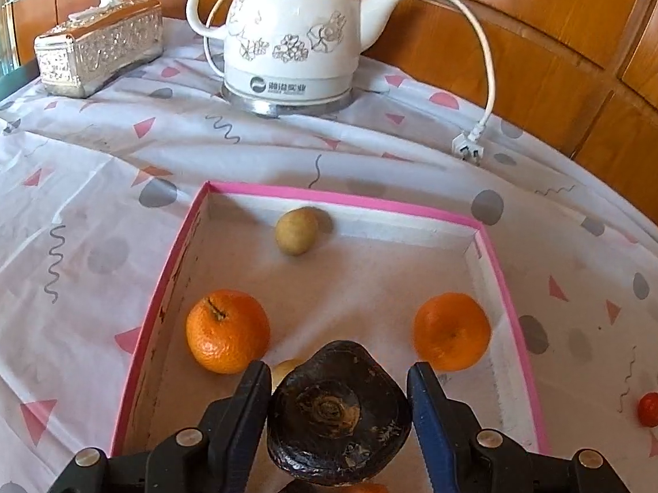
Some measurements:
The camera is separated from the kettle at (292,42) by twenty-seven centimetres.
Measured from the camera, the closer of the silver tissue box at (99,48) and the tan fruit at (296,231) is the tan fruit.
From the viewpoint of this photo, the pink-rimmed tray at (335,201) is twenty-two centimetres away.
